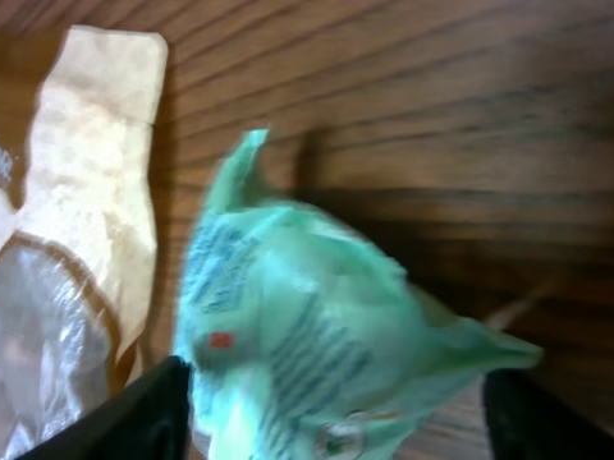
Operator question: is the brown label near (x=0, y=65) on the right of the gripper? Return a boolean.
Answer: False
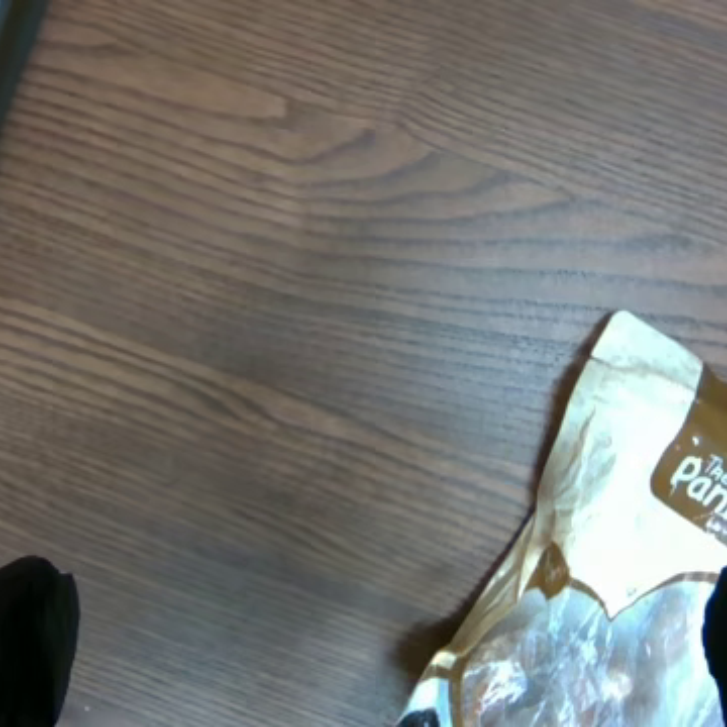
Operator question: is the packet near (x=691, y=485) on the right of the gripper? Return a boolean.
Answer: True
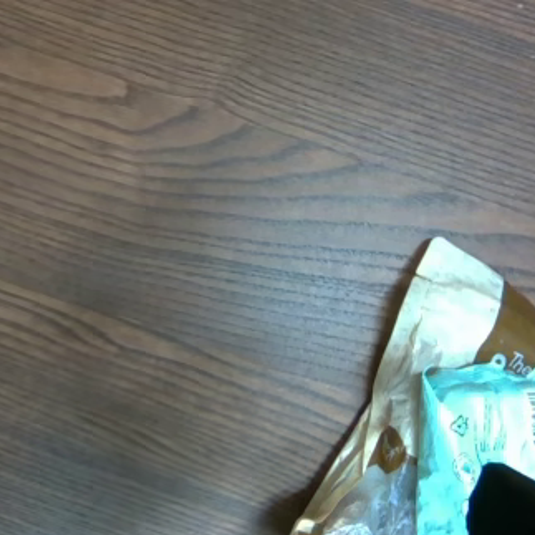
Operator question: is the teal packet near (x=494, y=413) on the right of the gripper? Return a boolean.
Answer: True
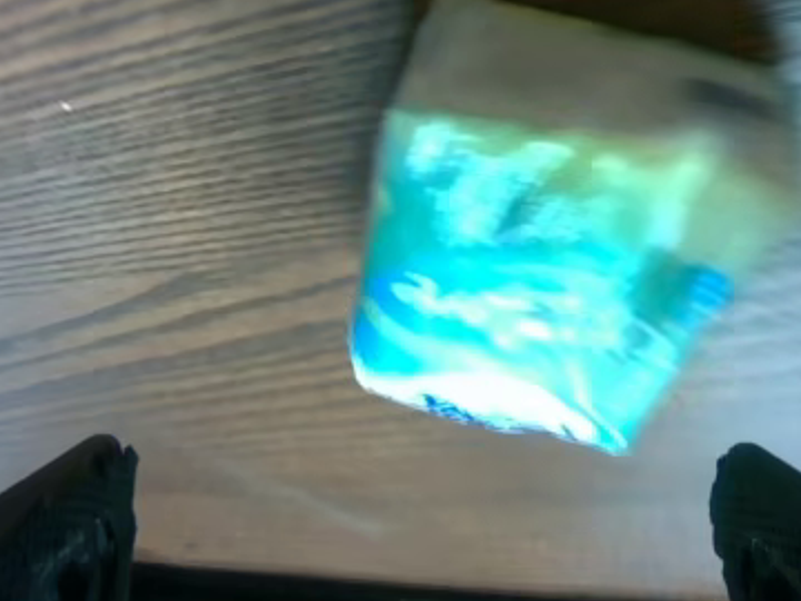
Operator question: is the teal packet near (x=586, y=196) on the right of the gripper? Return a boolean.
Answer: True
